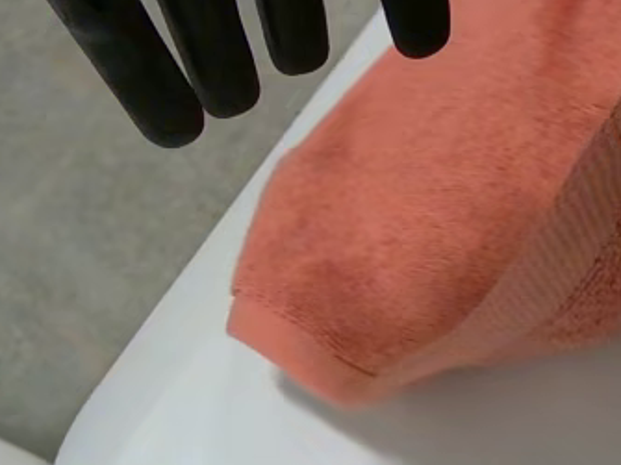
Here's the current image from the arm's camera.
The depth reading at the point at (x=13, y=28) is 54.1 cm.
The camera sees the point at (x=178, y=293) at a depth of 56.0 cm.
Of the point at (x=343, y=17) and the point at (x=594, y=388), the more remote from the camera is the point at (x=343, y=17).
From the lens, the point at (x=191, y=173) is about 59.2 cm away.
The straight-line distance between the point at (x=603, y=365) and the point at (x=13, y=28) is 49.7 cm.
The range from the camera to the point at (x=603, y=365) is 16.6 cm.
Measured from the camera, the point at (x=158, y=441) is 39.5 cm away.
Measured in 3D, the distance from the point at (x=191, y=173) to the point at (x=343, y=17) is 17.9 cm.
